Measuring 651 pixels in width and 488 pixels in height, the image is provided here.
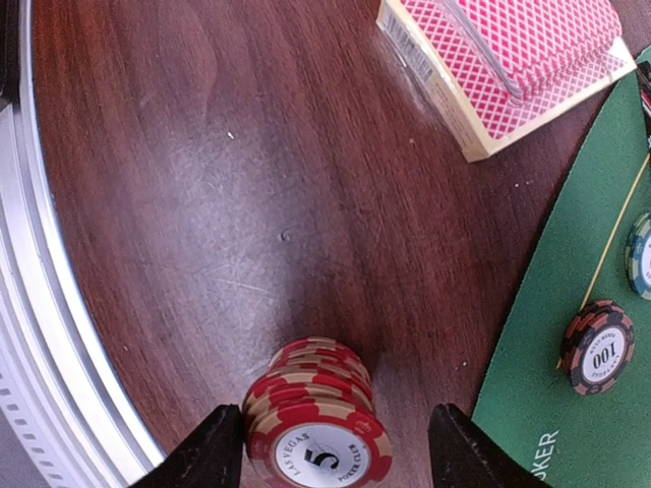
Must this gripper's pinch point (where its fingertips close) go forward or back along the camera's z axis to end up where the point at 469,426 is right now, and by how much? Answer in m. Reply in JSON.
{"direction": "back", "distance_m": 0.017}

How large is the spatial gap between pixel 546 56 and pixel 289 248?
10.7cm

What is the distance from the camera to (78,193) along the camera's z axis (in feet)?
0.404

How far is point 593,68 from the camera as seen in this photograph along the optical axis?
9.2 centimetres

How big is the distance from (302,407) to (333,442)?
0.013m

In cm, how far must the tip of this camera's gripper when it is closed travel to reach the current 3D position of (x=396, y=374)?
4.3

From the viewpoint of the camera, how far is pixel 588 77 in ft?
0.303

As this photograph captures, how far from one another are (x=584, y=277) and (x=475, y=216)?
59 millimetres

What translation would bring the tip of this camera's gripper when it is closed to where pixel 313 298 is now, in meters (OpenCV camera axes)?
(-0.008, -0.034, 0.033)

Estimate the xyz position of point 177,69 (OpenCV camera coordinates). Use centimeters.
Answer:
(-6.1, -6.9, 11.7)

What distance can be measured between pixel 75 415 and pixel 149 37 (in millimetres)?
193

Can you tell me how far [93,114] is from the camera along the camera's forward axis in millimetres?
119

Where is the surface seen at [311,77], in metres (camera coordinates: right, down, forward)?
(-0.007, -0.060, 0.116)

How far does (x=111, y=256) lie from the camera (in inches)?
4.95

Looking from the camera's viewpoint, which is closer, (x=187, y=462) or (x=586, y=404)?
(x=187, y=462)

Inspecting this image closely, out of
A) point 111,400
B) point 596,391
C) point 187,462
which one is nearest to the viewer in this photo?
point 187,462

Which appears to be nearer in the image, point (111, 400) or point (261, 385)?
point (261, 385)

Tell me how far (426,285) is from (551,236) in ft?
0.181

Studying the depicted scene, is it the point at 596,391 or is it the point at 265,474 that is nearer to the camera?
the point at 265,474

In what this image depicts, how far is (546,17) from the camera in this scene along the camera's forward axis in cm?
7.7

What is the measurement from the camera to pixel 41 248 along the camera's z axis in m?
0.126

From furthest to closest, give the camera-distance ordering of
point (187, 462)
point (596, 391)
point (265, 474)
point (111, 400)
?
point (111, 400) > point (596, 391) > point (265, 474) > point (187, 462)

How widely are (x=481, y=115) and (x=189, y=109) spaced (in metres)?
0.104

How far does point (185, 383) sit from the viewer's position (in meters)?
0.131

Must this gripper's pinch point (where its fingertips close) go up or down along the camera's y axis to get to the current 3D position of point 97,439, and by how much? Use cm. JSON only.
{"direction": "down", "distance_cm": 5.3}

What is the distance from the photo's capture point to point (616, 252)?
0.382 ft

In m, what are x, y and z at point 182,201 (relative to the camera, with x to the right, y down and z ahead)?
(-0.056, -0.015, 0.122)
